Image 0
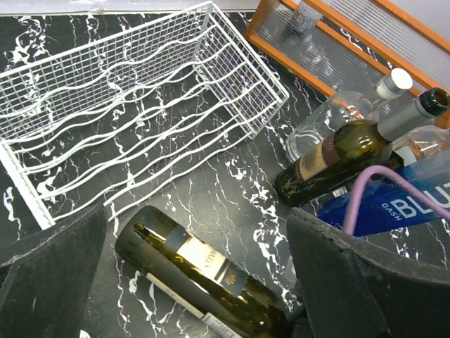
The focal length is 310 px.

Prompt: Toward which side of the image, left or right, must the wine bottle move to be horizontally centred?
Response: left

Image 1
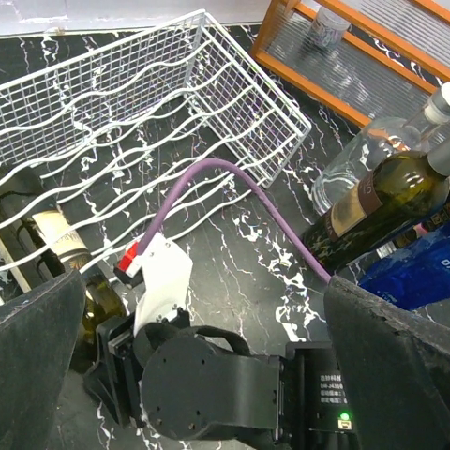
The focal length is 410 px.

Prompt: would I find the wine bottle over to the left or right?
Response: left

